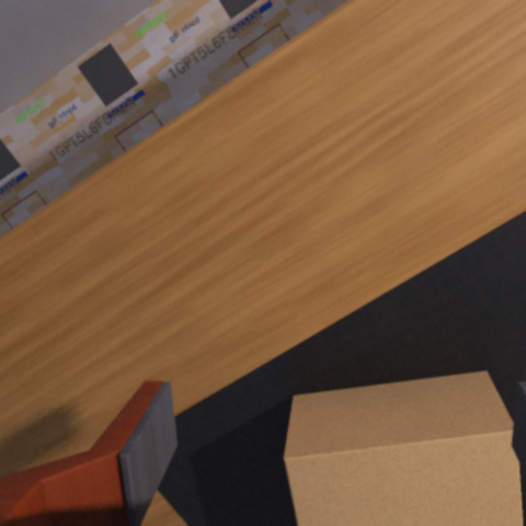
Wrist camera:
The gripper is lined up with the spot at pixel (61,414) once it moves 0.170 metres to the left and 0.114 metres down.
Only counting the approach direction, the spot at pixel (293,122) is forward of the fingertip plane by 0.180 metres.
Compared with the fingertips, the spot at pixel (293,122) sits off to the side by 0.026 metres to the left.
To reach the spot at pixel (10,397), the hand has to go left.
To be level with the spot at pixel (10,397), the gripper must still advance 0.178 metres.
